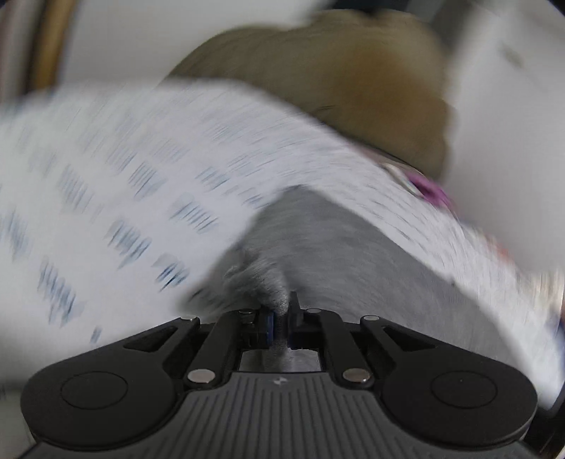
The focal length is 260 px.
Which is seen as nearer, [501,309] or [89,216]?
[89,216]

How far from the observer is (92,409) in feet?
0.126

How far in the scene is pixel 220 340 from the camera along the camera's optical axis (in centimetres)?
7.9

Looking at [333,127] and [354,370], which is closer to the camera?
[354,370]

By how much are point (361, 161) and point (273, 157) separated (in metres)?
0.355

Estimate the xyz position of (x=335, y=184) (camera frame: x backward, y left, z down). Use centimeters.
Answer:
(-44.4, -9.7, -8.9)

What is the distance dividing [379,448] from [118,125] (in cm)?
37.4

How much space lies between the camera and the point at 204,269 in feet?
0.596

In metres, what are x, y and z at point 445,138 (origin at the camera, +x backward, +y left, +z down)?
(-1.510, -1.179, -0.694)

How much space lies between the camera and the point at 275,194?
1.024 feet

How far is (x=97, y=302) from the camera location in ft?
0.400

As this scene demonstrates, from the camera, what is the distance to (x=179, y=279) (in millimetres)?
165

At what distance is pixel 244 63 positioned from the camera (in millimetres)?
788

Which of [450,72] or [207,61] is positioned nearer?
[207,61]

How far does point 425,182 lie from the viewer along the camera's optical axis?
3.233ft

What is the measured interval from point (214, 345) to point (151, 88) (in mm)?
521

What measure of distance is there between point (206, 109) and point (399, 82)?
1.098 m

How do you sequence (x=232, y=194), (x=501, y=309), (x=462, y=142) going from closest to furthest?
1. (x=232, y=194)
2. (x=501, y=309)
3. (x=462, y=142)

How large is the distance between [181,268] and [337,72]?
3.537 ft

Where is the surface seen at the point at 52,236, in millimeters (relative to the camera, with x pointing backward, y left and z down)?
(-130, 154, 0)

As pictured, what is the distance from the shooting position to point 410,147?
4.663 feet

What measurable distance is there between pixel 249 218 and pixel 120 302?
0.149m

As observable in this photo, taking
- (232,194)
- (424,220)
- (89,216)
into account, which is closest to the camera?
(89,216)
